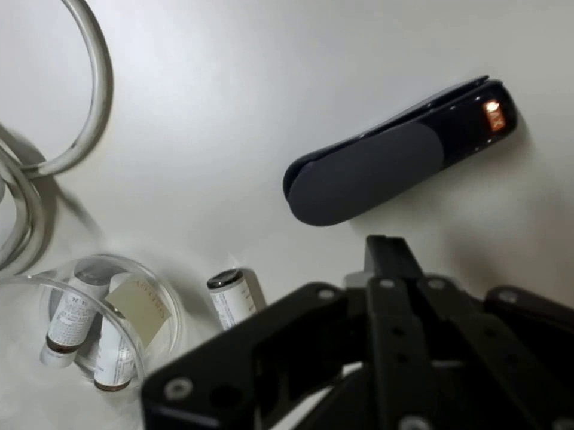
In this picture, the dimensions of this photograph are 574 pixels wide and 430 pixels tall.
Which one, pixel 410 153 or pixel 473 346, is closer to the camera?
pixel 473 346

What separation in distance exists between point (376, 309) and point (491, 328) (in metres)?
0.027

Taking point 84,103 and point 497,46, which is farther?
point 84,103

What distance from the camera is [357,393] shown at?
8.7 cm

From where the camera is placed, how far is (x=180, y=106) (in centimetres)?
28.0

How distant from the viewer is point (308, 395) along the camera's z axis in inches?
4.59

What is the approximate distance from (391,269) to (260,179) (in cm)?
16.0

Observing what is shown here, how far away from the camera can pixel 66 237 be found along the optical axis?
1.016 ft

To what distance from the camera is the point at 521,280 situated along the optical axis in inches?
11.01

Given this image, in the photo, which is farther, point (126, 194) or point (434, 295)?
point (126, 194)

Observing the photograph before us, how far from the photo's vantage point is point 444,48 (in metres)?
0.254

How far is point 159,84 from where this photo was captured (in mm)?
279

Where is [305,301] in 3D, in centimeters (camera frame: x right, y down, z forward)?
(0.5, 2.3, 11.6)

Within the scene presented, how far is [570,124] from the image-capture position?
0.837ft

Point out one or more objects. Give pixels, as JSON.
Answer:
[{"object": "clear glass cup", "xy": [122, 261]}]

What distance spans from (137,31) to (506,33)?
0.219m

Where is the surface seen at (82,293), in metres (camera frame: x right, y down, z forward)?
(-0.118, 0.046, 0.261)
